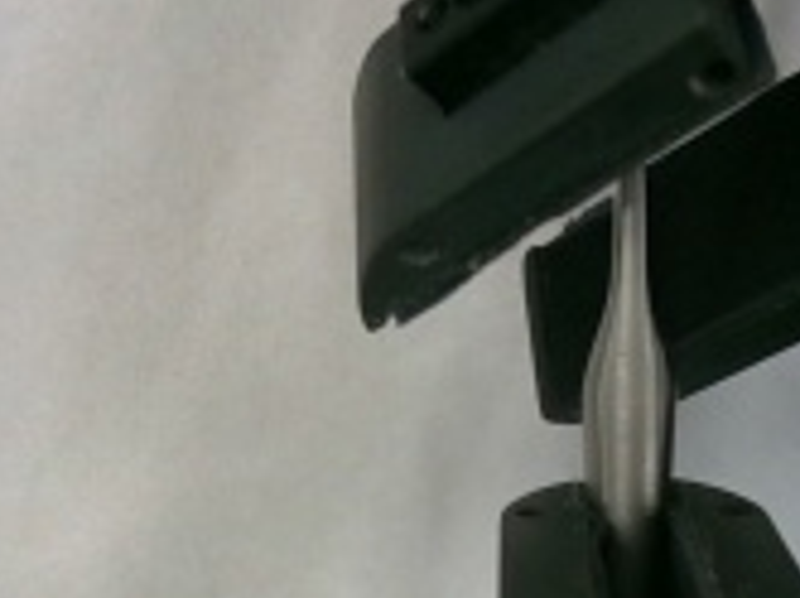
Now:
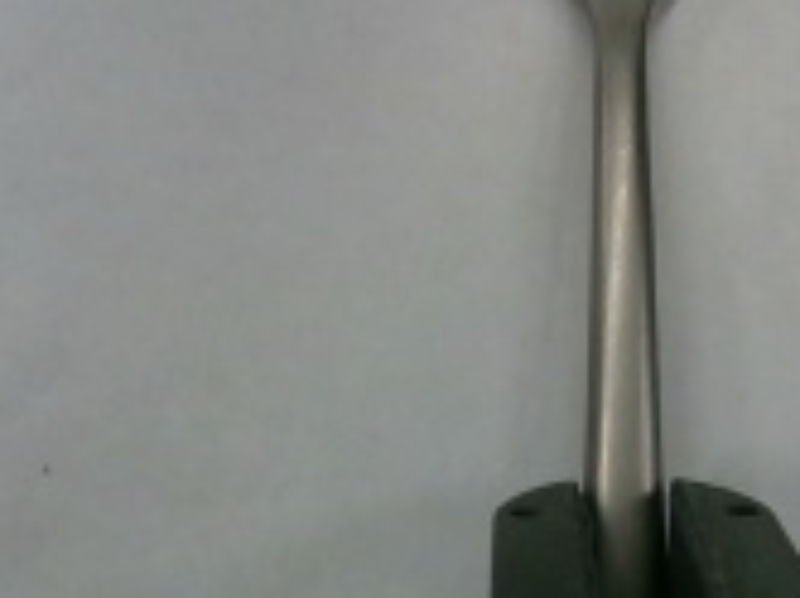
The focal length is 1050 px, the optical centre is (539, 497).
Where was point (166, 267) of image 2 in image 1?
out of view
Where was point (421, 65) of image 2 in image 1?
out of view
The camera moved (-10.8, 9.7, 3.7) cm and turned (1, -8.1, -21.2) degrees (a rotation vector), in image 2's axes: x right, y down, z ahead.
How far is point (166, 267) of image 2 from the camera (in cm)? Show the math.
In image 1: out of view, so can't triangulate
Depth ≈ 11.5 cm
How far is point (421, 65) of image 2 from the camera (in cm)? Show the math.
In image 1: out of view, so can't triangulate
Depth ≈ 11.5 cm
